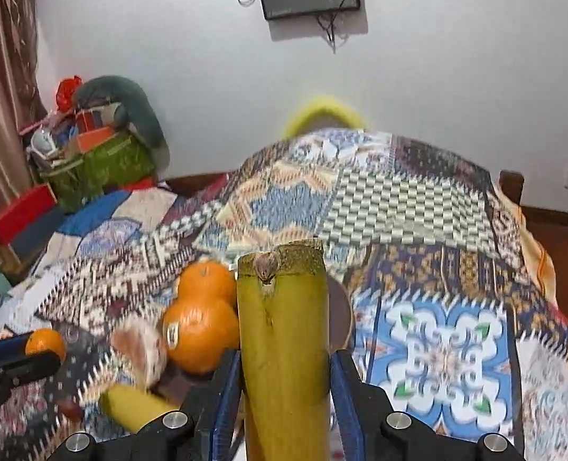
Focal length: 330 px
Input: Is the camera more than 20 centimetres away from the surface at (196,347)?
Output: yep
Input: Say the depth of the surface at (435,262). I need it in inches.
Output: Depth: 14.4 inches.
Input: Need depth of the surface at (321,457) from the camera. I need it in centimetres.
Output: Roughly 10.1 centimetres from the viewpoint.
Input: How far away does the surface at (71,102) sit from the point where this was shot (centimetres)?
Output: It's roughly 157.4 centimetres from the lens.
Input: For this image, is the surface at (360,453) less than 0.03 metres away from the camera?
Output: nope
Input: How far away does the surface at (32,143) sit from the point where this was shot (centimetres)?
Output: About 145.8 centimetres.
